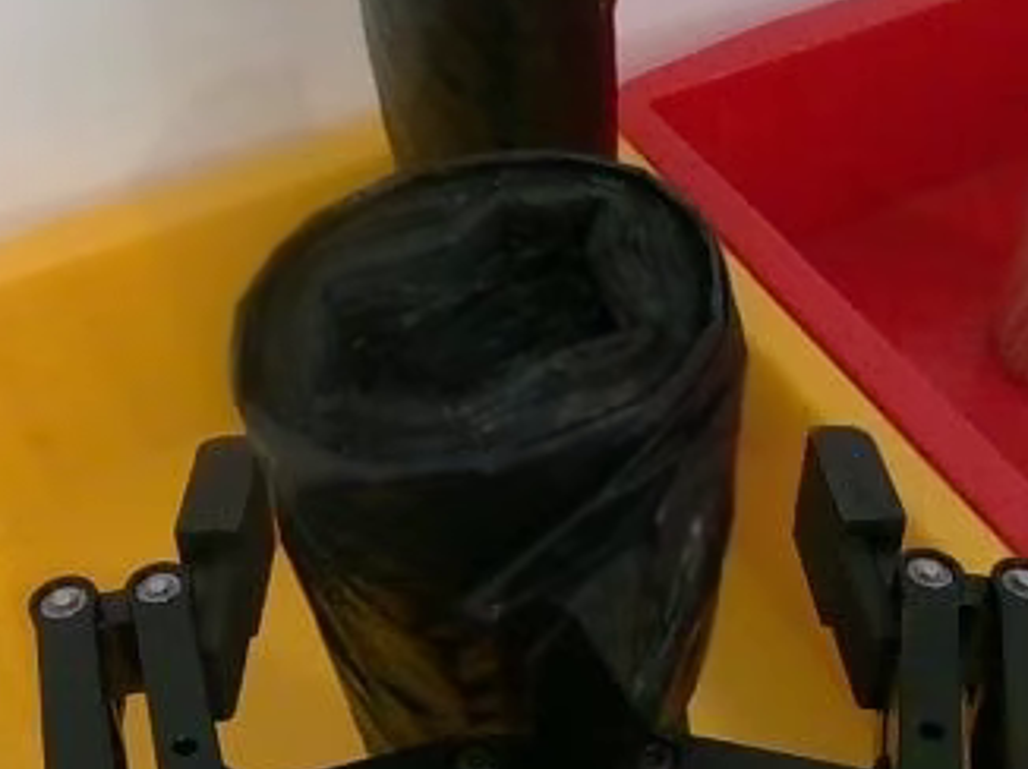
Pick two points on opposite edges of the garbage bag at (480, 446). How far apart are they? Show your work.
Real span ≈ 4.6 cm
Edge pixels: (267, 460), (736, 430)
Span in pixels = √((736 − 267)² + (460 − 430)²) = 470 px
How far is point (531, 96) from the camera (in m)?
0.202
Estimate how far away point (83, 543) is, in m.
0.296
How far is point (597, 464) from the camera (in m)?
0.110
